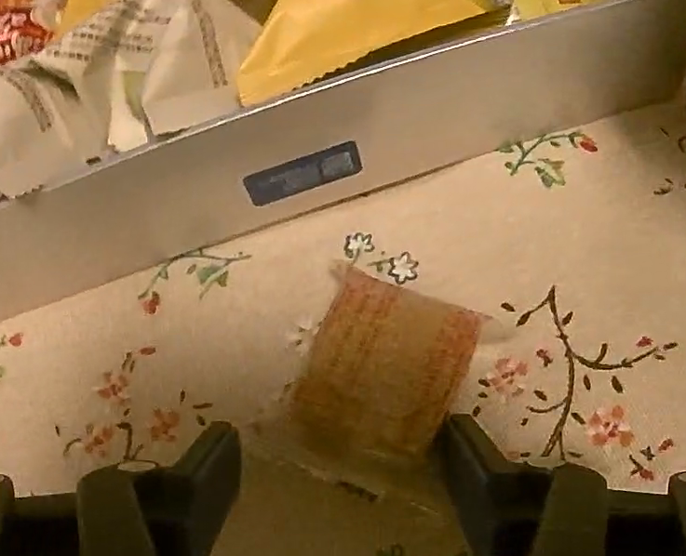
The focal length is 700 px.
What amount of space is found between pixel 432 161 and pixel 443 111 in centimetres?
1.9

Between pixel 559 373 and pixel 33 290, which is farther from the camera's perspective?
pixel 33 290

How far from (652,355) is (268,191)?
0.110 metres

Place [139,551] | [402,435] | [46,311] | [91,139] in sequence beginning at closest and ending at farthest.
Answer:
[139,551] < [402,435] < [91,139] < [46,311]

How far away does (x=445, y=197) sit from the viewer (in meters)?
0.197

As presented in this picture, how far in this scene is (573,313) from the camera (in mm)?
171

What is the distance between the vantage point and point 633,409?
15.5 centimetres

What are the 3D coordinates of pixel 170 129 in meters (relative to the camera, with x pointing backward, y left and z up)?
(-0.162, 0.042, 0.036)

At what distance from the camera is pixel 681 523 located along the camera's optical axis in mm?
78

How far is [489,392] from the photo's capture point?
16.6 cm

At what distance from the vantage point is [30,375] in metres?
0.190

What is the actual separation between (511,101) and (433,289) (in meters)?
0.057

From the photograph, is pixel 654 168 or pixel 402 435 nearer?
pixel 402 435

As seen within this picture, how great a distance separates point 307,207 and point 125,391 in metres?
0.073

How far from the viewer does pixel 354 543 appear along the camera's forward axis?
0.153 m

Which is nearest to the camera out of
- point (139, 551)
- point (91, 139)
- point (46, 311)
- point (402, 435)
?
point (139, 551)

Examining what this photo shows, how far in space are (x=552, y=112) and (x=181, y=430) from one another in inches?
5.40

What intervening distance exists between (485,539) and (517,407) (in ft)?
0.215

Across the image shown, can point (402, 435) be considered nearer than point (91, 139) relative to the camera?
Yes

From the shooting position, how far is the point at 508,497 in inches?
3.97

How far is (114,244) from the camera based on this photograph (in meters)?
0.189

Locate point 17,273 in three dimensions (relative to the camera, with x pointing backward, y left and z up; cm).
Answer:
(-18.7, 9.5, 0.1)

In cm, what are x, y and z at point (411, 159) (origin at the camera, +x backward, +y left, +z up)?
(-19.4, -1.9, 3.3)
